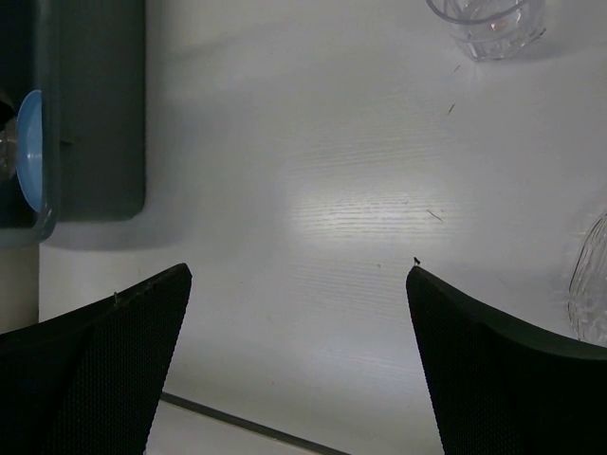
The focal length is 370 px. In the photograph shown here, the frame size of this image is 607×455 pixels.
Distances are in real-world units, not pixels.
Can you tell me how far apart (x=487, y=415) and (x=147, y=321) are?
94 mm

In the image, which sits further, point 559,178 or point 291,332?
point 291,332

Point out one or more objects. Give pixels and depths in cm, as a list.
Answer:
- table (332, 142): 39.2 cm

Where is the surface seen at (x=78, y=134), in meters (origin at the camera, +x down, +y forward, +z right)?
(-0.109, 0.441, -0.280)

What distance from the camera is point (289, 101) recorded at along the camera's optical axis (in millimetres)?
419

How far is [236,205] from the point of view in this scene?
456 mm

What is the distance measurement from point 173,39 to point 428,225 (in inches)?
17.22

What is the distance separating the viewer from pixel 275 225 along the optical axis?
0.428 m

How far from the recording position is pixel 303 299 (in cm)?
40.8

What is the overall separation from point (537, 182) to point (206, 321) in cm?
40.1

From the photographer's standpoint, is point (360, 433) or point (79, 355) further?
point (360, 433)

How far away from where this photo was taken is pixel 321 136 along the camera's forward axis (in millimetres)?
399

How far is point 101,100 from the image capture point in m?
0.472

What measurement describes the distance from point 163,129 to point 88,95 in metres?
0.100

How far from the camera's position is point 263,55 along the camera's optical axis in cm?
43.9

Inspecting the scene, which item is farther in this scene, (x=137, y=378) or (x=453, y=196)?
(x=453, y=196)

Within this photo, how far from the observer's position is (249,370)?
0.444 m

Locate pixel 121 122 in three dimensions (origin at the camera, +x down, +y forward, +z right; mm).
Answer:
(-139, 502, -259)
